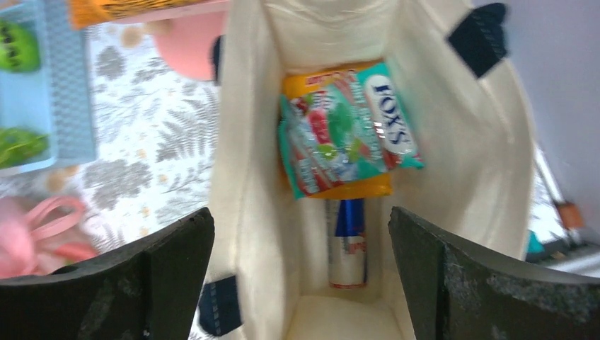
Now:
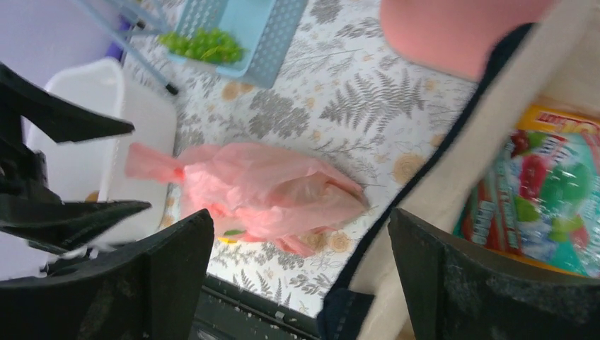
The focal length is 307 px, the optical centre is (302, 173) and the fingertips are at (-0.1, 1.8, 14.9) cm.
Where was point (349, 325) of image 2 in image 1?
[225, 310]
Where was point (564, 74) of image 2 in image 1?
[292, 50]
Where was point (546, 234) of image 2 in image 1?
[346, 160]
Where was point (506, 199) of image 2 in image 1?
[313, 150]
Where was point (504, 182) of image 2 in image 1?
[306, 139]
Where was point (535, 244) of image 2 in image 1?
[344, 171]
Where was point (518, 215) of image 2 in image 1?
[325, 157]
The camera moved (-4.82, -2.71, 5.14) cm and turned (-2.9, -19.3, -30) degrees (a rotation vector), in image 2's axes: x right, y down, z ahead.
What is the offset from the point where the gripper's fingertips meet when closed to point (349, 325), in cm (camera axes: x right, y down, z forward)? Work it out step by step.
Same point in image 1: (225, 310)
Lens distortion: small
Corrected for the turn = (225, 310) rotated by (2.9, 19.3, 30) degrees = (276, 258)
Parallax in x = 276 - 349 = -73 px
Pixels from centre = 276 - 302 = -26 px
Depth = (focal length * move right - pixels from centre * move ahead) / parallax = (307 * (-4.82) - (-26) * 5.14) / (-73) = (-1479.74 - (-133.64)) / (-73) = -1346.1 / (-73) = 18.4 cm
Right of the camera = (x - centre x) * depth / focal length = (349 - 302) * 18.4 / 307 = 2.8 cm
Down from the camera = (y - centre y) * depth / focal length = (325 - 173) * 18.4 / 307 = 9.1 cm
Offset = (right, down, depth) - fingertips = (2.8, 9.1, 18.4) - (-0.1, 1.8, 14.9) = (2.9, 7.3, 3.5) cm
Is that point where the fingertips would close? no
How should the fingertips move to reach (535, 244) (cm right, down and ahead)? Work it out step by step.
Same point in image 1: (344, 171)
Lens distortion: small
Corrected for the turn = (344, 171) rotated by (2.9, 19.3, 30) degrees = (453, 207)
Parallax in x = 453 - 535 = -82 px
Pixels from centre = 453 - 302 = 151 px
Depth = (focal length * move right - pixels from centre * move ahead) / parallax = (307 * (-4.82) - 151 * 5.14) / (-82) = (-1479.74 - 776.14) / (-82) = -2255.88 / (-82) = 27.5 cm
Right of the camera ≈ 21.1 cm
Down from the camera ≈ 6.5 cm
Offset = (right, down, depth) - fingertips = (21.1, 6.5, 27.5) - (-0.1, 1.8, 14.9) = (21.2, 4.7, 12.6) cm
Is that point where the fingertips would close? no
